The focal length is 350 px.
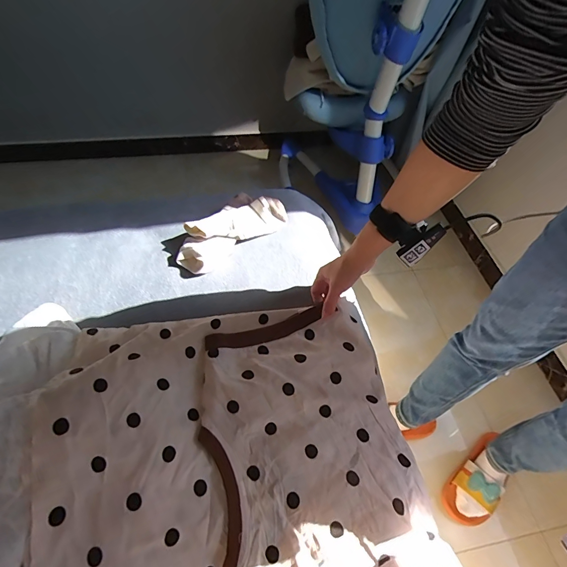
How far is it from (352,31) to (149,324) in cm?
88.2

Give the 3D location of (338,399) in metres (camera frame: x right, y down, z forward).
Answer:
(0.078, 0.164, 0.493)

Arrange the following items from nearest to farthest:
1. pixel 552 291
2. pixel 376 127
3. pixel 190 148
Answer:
pixel 552 291, pixel 376 127, pixel 190 148

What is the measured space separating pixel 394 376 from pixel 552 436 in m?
0.449

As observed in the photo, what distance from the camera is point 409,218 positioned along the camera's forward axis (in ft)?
1.483

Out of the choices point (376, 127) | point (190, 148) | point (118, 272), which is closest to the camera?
point (118, 272)

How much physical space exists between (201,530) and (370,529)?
194 millimetres

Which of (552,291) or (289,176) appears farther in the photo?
(289,176)

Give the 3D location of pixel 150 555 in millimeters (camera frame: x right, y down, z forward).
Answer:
(-144, 294, 375)

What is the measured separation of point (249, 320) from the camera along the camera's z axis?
56.4 centimetres

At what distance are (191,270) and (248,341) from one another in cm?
18.4

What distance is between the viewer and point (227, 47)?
1157 mm

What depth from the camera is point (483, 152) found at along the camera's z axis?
37.1 cm

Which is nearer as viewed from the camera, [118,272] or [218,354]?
[218,354]

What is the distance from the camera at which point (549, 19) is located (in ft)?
0.788

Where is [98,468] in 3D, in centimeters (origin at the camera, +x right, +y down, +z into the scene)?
(-20.6, 20.5, 38.6)

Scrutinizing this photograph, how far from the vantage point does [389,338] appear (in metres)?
1.147

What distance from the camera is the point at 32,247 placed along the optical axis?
0.647 metres

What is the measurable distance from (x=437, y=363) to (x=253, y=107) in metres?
1.305

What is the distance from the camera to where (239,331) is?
54.5 cm

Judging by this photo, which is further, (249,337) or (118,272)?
(118,272)

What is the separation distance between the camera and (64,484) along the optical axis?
0.368 meters

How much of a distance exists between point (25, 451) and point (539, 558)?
1.089 metres
